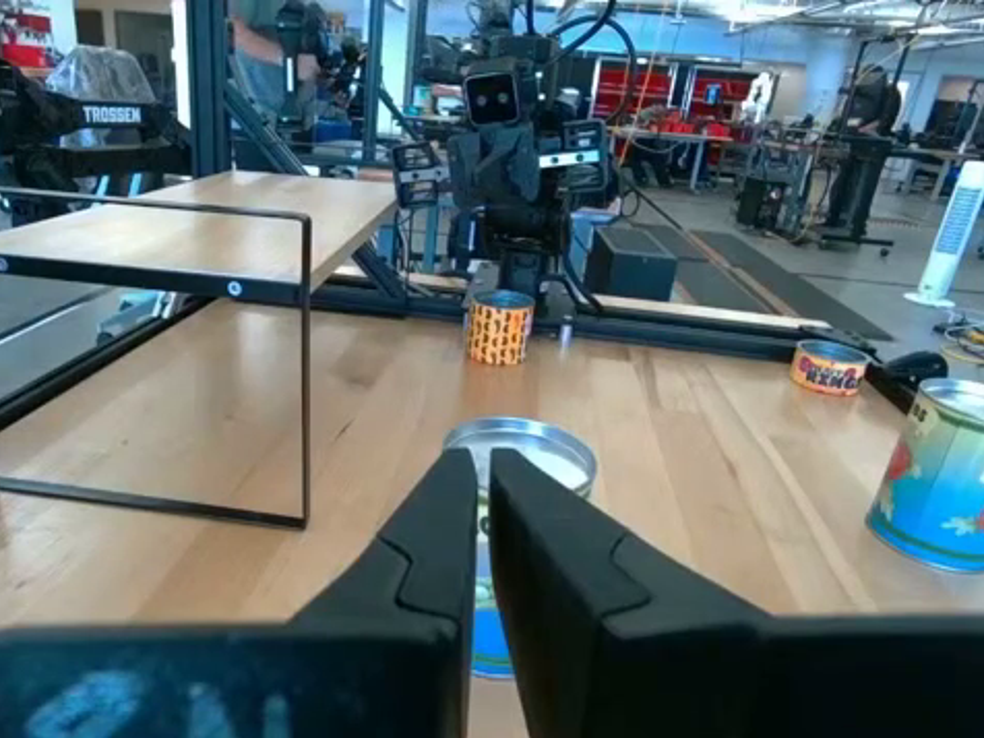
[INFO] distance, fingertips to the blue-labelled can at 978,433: 0.394 meters
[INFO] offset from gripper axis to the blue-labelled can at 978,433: right: 0.295 meters, down: 0.110 meters
